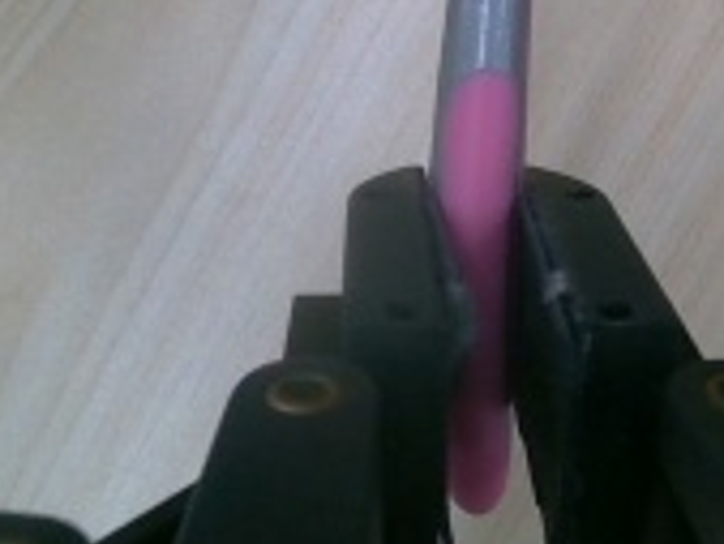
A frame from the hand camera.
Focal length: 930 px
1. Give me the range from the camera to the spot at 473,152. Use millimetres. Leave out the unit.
85
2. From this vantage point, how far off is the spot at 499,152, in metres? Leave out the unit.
0.085
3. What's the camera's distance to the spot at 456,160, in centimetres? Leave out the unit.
8.6
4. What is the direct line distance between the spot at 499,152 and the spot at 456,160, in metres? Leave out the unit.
0.004
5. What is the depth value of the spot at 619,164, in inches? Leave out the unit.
6.8
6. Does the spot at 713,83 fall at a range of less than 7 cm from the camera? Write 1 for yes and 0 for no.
0
